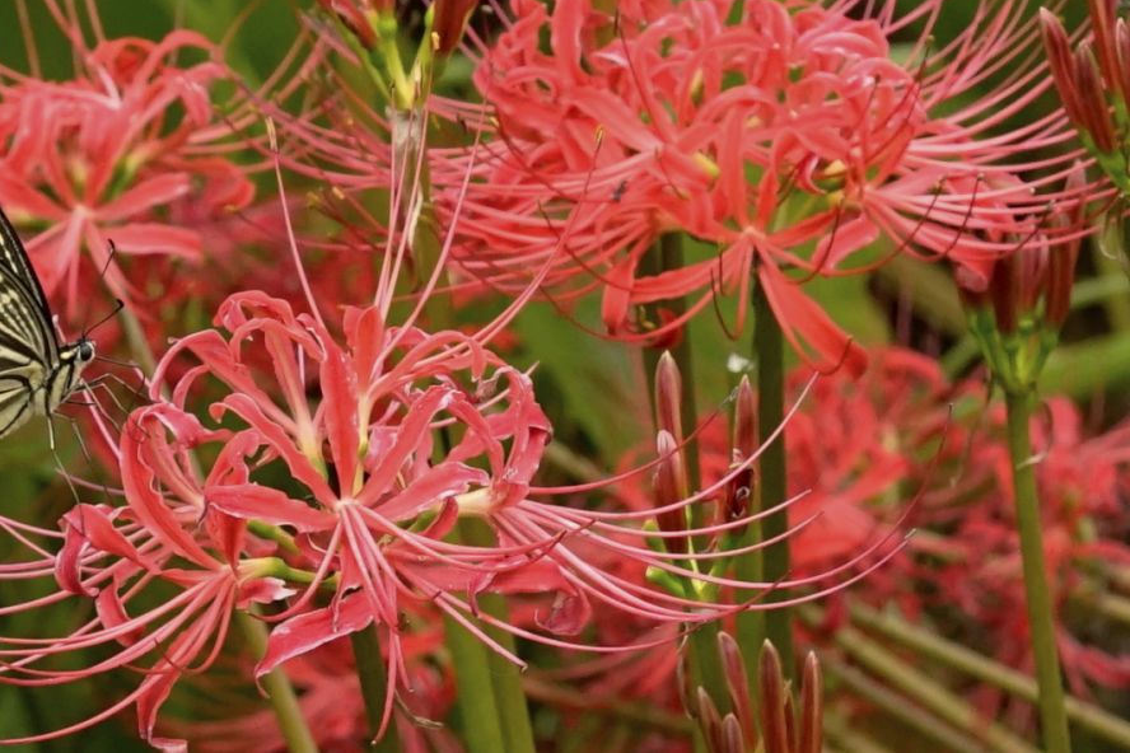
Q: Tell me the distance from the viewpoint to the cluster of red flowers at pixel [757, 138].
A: 436 mm.
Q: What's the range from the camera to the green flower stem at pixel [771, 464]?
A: 436 mm.
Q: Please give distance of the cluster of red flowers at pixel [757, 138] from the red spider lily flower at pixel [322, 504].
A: 91 mm.
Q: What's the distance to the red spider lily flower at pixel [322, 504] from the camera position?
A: 392 mm.
